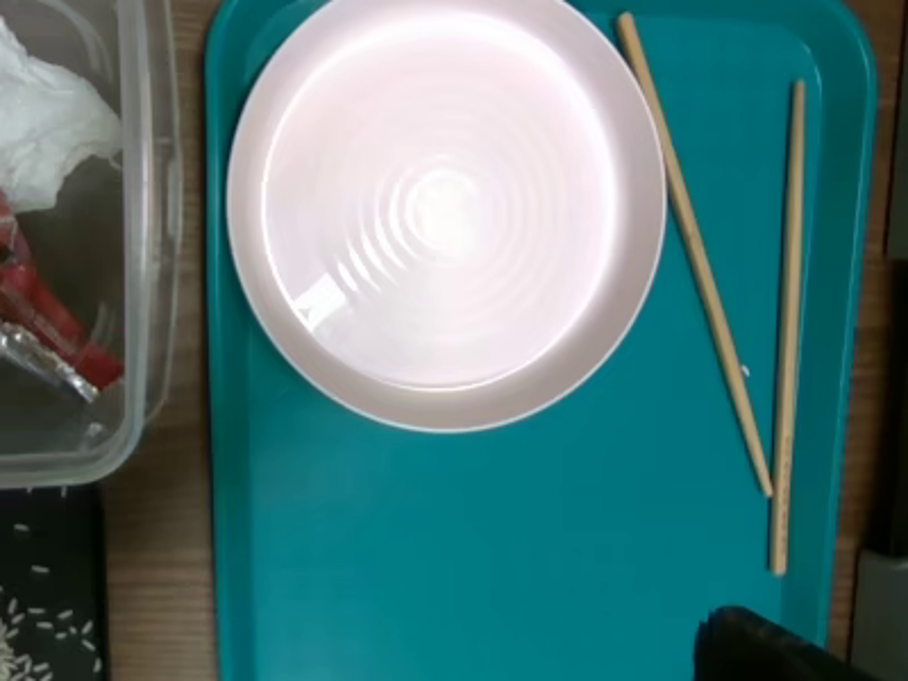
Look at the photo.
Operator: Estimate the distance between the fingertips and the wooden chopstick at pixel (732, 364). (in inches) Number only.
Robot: 12.6
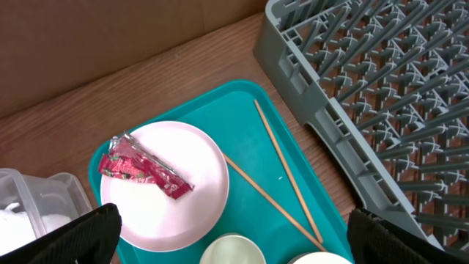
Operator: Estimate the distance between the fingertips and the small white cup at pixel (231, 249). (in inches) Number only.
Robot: 7.8
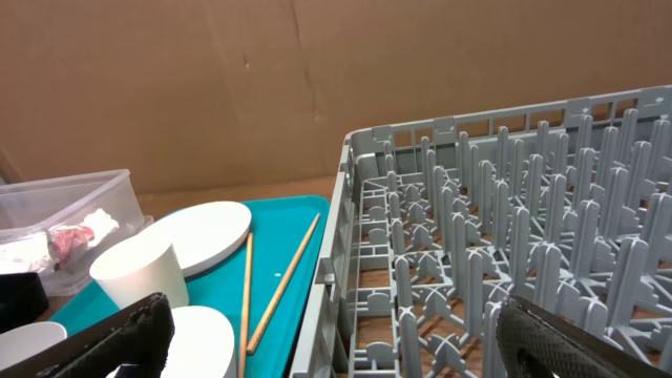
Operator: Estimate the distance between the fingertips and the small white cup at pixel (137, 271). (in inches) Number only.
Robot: 11.3
